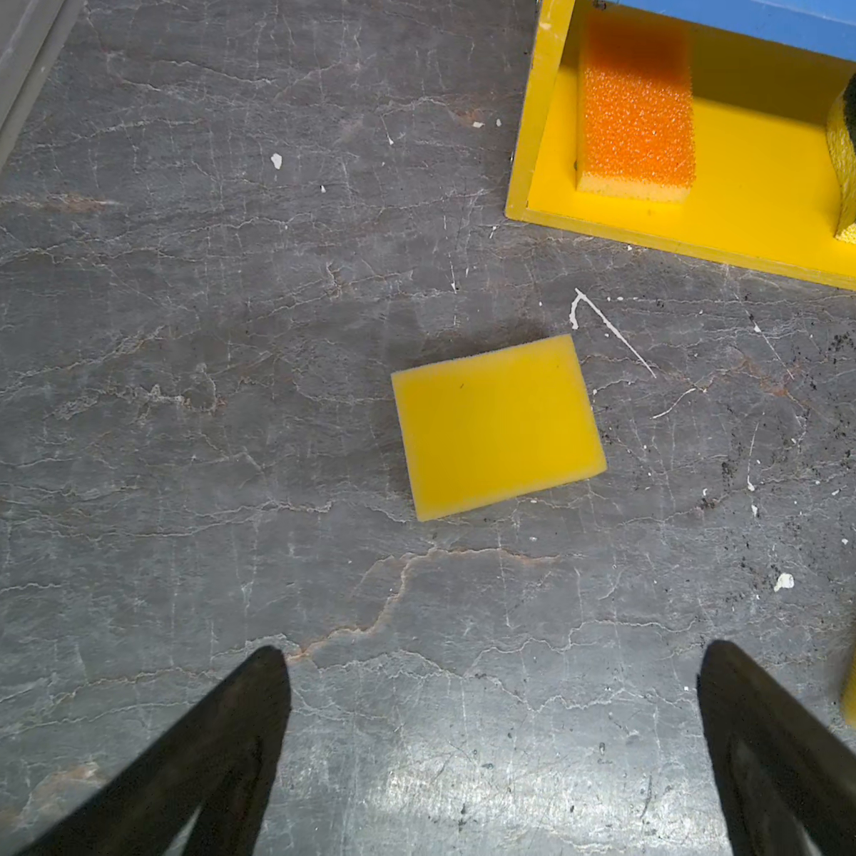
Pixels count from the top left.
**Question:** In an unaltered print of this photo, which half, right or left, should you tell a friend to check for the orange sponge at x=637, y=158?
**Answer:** Right.

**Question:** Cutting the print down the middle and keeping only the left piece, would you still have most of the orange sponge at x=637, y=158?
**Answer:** No.

